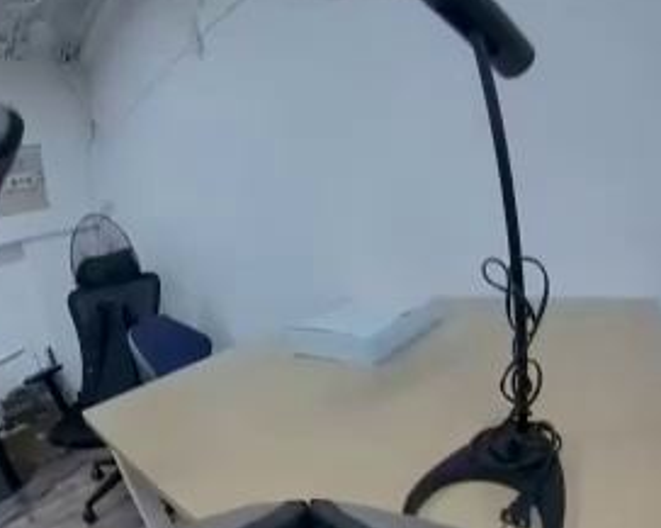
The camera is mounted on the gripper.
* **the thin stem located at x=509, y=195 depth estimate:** 0.315 m.
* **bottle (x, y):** Bottle not visible.
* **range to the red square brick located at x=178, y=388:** No red square brick visible.
